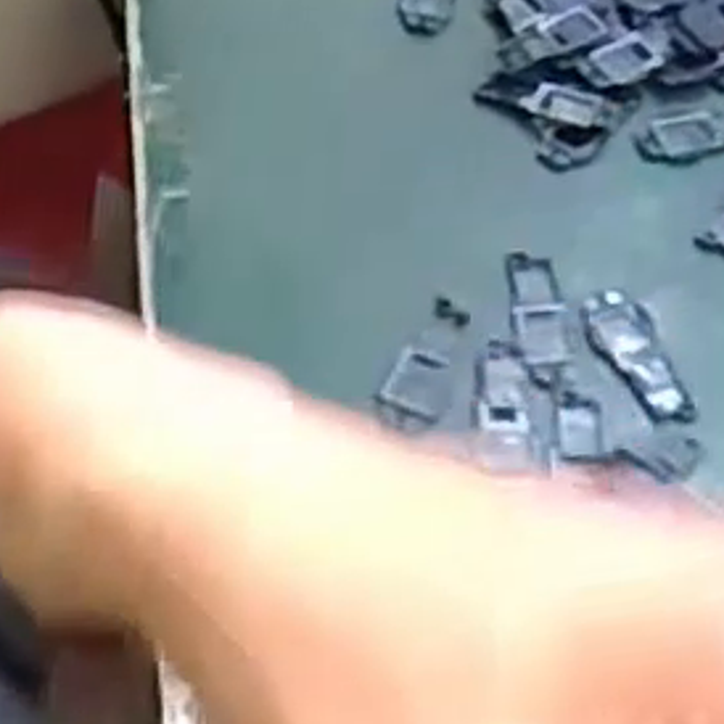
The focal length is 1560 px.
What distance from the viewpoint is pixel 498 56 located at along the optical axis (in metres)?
0.452

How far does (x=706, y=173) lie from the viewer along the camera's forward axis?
43.6 centimetres

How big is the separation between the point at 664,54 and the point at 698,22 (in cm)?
1.5

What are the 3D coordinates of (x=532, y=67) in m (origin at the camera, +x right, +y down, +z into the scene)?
(0.050, -0.085, 0.449)

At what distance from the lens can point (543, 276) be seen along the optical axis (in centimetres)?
41.7

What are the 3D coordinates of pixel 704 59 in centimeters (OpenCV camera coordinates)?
(10.0, -8.8, 45.2)

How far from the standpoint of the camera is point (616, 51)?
452 millimetres

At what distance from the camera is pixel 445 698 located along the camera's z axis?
0.599ft

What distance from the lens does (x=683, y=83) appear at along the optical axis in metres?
0.449

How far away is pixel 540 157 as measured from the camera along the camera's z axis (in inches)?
17.32

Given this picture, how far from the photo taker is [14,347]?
0.236 metres

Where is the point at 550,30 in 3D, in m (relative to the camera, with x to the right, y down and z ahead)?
(0.056, -0.098, 0.455)

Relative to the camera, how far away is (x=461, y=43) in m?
0.459
